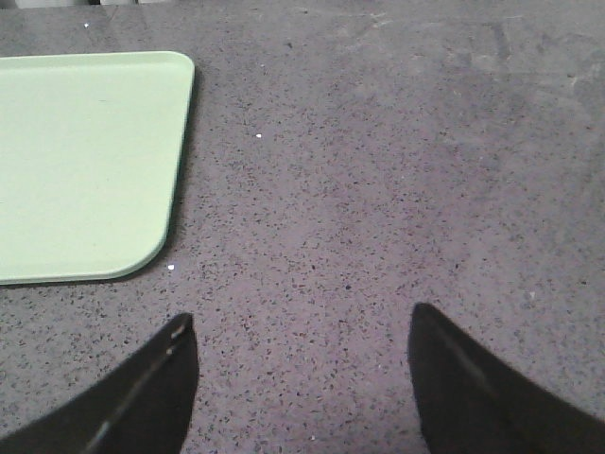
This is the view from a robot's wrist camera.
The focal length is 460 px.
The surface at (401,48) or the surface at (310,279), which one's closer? the surface at (310,279)
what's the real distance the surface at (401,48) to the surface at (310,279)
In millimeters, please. 298 millimetres
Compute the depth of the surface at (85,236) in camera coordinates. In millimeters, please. 326 millimetres
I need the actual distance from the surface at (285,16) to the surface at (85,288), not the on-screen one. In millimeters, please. 381 millimetres
